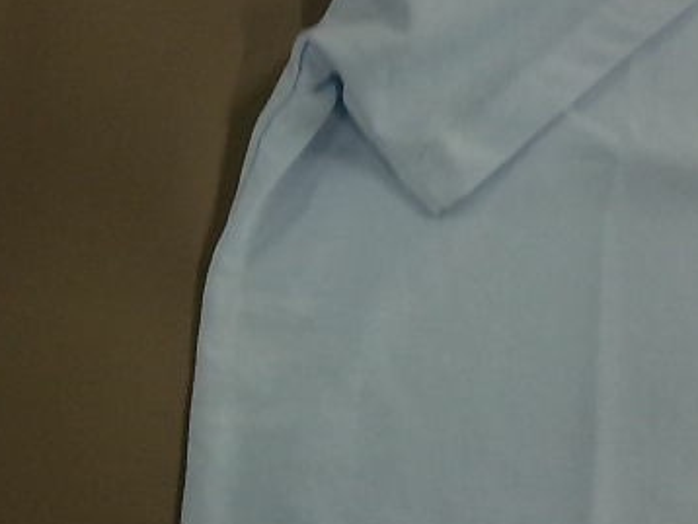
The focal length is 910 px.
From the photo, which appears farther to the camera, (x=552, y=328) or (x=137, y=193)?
(x=552, y=328)

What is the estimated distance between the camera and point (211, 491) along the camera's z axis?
0.943 feet

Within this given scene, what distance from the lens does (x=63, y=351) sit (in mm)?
280

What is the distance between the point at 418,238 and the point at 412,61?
0.059 metres

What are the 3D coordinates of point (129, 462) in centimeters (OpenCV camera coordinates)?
(-6.8, 6.3, 28.2)

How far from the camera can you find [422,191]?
0.302 metres

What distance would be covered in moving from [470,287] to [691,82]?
11.2 centimetres

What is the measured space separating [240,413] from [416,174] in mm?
97

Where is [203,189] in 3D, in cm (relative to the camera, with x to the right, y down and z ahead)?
(-4.7, -2.3, 29.2)

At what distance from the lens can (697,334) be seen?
326mm

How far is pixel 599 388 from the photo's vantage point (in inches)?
12.49

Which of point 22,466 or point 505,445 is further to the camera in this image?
point 505,445

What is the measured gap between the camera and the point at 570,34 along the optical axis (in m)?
0.320

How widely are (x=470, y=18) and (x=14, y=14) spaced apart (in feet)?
0.493

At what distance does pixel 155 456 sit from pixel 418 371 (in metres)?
0.090

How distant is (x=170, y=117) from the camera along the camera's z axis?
292mm

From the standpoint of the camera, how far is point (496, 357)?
31.0cm

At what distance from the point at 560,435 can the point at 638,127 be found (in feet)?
0.366

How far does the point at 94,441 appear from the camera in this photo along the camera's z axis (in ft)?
0.917

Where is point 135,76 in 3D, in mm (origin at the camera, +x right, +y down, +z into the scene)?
(-69, -60, 290)
